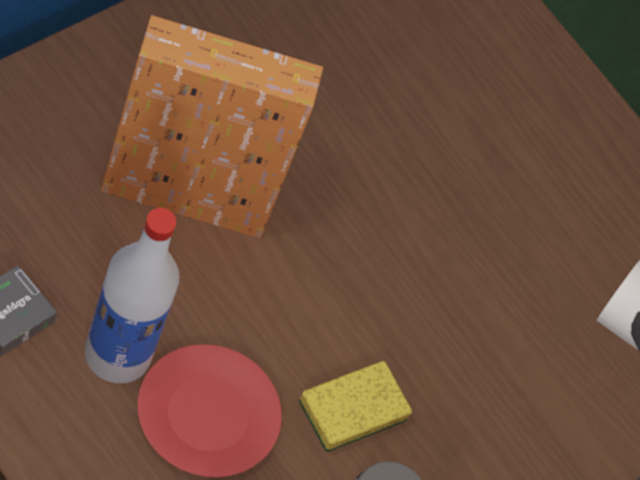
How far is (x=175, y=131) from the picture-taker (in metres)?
2.778

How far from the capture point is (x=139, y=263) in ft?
8.567

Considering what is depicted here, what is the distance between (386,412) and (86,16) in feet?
2.177

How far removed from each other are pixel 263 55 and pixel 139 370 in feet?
1.247

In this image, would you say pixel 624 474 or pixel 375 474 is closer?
pixel 375 474

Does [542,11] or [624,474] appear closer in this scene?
[624,474]

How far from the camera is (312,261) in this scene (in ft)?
9.616

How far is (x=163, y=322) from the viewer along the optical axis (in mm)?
2712

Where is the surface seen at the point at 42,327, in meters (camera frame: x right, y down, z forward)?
(-0.310, 0.098, 2.803)

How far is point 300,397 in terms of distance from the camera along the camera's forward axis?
2.840 meters

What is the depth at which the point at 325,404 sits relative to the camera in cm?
281.5

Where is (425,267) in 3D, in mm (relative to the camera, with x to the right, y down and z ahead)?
(124, 32, 2961)

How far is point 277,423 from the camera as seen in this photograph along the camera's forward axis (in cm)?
280.1

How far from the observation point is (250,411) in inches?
110.67

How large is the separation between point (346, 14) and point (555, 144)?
305mm

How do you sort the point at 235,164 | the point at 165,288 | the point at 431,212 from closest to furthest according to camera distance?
the point at 165,288
the point at 235,164
the point at 431,212

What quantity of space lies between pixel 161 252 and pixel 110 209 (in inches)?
12.89

